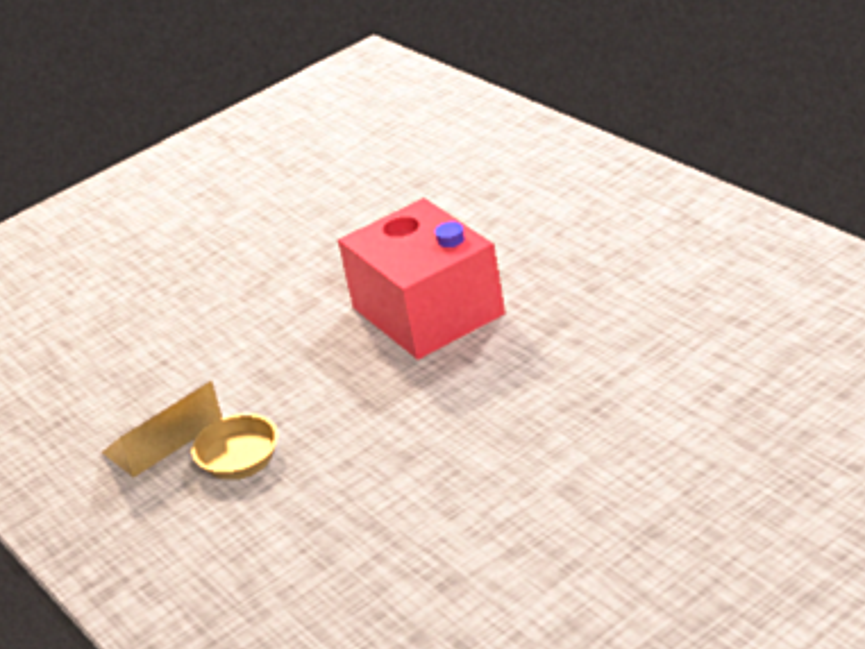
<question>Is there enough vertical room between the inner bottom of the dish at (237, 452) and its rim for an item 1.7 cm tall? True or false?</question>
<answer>false</answer>
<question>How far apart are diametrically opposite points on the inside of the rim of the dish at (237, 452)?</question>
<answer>approx. 5.2 cm</answer>
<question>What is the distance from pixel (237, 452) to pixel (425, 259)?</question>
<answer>approx. 17.8 cm</answer>
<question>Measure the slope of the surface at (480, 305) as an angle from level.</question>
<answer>approx. 90 degrees</answer>
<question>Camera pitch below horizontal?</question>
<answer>approx. 35 degrees</answer>
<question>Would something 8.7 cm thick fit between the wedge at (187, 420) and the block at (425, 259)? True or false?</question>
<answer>true</answer>
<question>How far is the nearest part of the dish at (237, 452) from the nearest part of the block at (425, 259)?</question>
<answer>approx. 11.1 cm</answer>
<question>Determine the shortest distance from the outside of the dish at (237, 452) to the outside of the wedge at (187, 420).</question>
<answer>approx. 1.1 cm</answer>
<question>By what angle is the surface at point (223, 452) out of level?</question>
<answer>approx. 1 degree</answer>
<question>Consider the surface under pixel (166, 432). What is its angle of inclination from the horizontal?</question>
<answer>approx. 90 degrees</answer>
